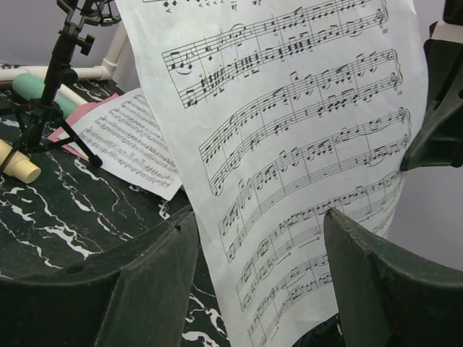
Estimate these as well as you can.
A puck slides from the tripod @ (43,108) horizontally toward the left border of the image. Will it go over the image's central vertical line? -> No.
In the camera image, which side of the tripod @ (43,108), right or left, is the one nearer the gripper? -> Right.
